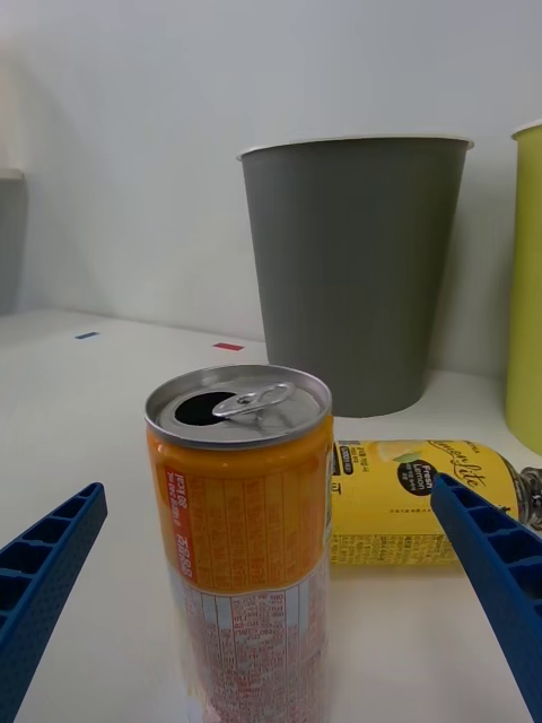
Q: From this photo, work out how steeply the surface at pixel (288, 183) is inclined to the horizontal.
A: 82 deg
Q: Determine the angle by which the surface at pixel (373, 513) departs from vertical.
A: 22 deg
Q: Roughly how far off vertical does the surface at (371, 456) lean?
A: 80 deg
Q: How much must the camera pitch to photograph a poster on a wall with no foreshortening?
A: 19 deg
